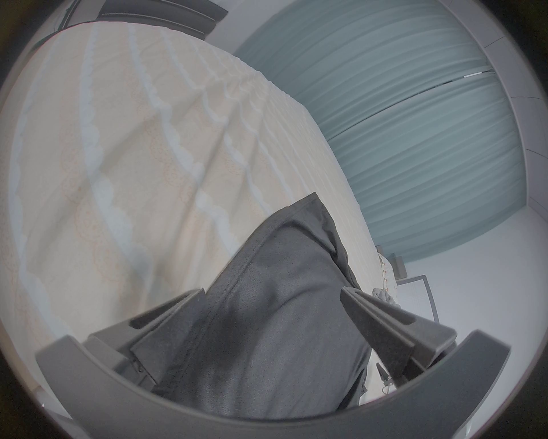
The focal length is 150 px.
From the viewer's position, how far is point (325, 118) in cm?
118.5

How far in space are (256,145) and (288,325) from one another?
250mm

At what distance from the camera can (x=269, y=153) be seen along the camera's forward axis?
0.792 ft

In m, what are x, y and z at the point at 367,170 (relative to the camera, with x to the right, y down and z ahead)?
(0.900, -0.466, 1.228)

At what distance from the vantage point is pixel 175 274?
87mm

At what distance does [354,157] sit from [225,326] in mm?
1549

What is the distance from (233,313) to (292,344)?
3.66 inches

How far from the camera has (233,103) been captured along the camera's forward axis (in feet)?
0.68

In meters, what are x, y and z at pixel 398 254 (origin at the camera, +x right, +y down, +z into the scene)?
(1.564, 0.436, 1.473)

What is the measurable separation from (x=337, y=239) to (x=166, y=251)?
283 mm

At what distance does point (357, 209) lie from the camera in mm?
924

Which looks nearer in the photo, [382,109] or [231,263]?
[231,263]

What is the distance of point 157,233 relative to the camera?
0.09m

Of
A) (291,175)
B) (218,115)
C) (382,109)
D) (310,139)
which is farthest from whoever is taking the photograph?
(382,109)

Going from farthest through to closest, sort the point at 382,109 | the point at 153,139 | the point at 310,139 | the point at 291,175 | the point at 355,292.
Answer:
the point at 382,109
the point at 310,139
the point at 291,175
the point at 153,139
the point at 355,292

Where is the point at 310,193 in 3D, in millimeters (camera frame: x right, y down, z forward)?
(83, -59, 322)

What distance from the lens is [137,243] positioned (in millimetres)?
75

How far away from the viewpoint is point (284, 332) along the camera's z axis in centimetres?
13.5

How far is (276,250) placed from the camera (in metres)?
0.17

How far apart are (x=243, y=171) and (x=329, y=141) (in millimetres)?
1418

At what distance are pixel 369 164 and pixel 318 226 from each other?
52.91 inches

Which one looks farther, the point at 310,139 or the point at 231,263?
the point at 310,139

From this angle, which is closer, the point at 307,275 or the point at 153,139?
the point at 153,139
